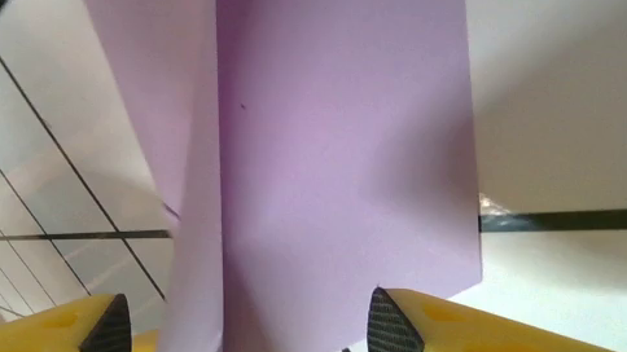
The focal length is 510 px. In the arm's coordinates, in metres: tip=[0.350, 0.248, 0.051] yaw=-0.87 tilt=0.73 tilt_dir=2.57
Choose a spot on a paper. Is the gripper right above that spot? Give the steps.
Paper: at (334, 148)
Spot straight below the gripper: (355, 201)
Offset right in the image ≈ -0.006 m
Offset up in the image ≈ 0.013 m
Image right, in the arm's axes = (cos(yaw), sin(yaw)) = (cos(-0.87), sin(-0.87)) = (0.645, -0.764)
Image up, in the arm's axes = (-sin(yaw), cos(yaw)) = (0.764, 0.645)
Move = offset right · image right + offset up · image up = -0.006 · (0.645, -0.764) + 0.013 · (0.764, 0.645) = (0.006, 0.013) m
Target = tip + move = (0.350, 0.248) + (0.006, 0.013) = (0.356, 0.261) m
Distance to move = √(0.006² + 0.013²) = 0.014 m
Lined up (within 0.02 m)? 0.014 < 0.02, so yes
